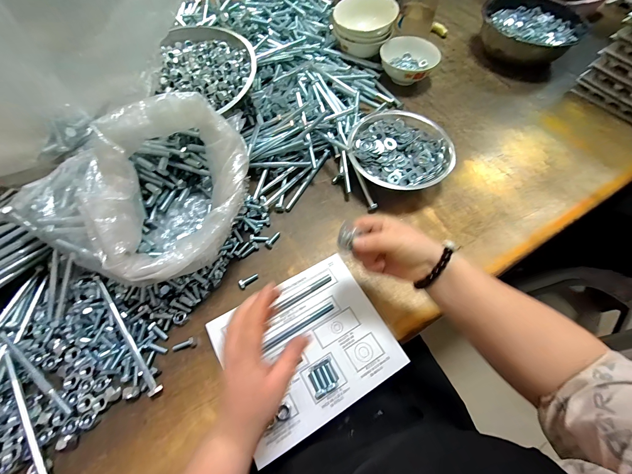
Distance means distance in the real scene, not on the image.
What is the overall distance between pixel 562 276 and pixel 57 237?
1169mm

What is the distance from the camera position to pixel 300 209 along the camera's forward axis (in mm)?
491

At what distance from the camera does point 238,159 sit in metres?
0.376

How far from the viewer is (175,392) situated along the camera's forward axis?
0.355m

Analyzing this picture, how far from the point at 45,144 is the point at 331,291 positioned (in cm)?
47.3

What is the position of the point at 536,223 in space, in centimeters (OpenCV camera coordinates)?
(37.7, -2.2, 46.5)

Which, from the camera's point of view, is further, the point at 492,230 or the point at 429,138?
the point at 429,138

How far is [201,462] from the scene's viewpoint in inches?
8.88

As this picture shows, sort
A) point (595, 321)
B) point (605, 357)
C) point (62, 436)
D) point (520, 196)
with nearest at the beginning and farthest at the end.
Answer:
point (605, 357), point (62, 436), point (520, 196), point (595, 321)

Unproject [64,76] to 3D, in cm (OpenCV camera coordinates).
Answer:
(-36.2, -23.1, 39.2)

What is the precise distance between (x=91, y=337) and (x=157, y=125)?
11.84 inches

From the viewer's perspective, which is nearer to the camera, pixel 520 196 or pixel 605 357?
pixel 605 357

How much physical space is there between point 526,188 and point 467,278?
0.349 meters

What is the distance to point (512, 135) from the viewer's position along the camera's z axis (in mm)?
579

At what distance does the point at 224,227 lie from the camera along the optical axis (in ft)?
1.140

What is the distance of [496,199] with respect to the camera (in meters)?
0.504

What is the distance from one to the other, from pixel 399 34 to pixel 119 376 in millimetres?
890

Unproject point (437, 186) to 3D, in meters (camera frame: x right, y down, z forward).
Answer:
(0.228, -0.094, 0.511)

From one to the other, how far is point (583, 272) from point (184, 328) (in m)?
1.019

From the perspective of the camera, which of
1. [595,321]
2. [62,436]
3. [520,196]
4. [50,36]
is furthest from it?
[595,321]

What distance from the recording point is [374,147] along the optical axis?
49.3 cm

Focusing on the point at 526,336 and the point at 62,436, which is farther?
the point at 62,436

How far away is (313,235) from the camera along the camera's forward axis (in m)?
0.467
